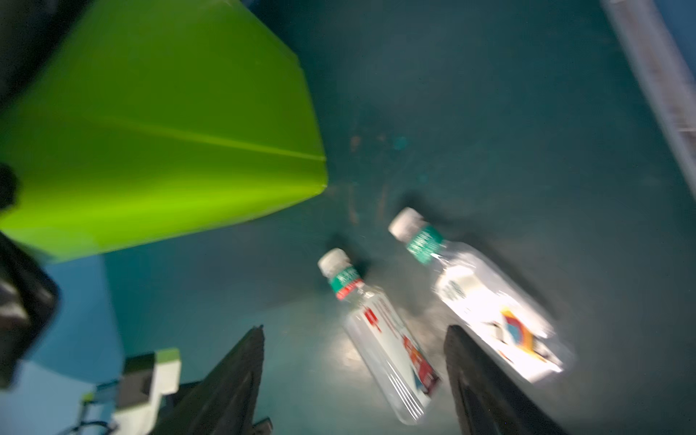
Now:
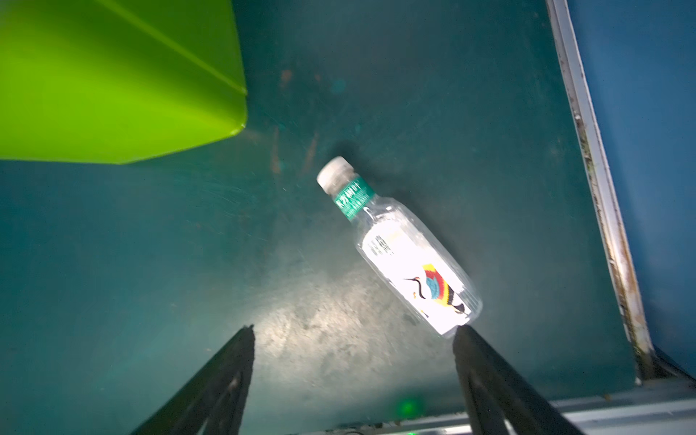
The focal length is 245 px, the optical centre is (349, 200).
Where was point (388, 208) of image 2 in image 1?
[459, 254]
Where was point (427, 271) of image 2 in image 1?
[506, 316]
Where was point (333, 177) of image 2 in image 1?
[406, 227]
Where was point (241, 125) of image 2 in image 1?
[323, 186]
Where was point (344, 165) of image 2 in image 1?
[415, 217]
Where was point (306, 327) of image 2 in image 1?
hidden
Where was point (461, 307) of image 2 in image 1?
[547, 354]
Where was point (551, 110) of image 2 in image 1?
[639, 137]
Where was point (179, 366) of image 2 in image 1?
[290, 382]
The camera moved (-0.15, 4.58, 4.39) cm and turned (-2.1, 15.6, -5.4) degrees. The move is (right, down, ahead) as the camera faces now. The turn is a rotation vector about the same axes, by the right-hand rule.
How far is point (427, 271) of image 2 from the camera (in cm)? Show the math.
Same point in image 1: (506, 316)
Lens distortion: small, but non-square pixels can throw off triangulation
Depth ≈ 23.7 cm
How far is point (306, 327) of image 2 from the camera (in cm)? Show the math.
Same point in image 1: hidden, so can't triangulate
Depth ≈ 31.4 cm
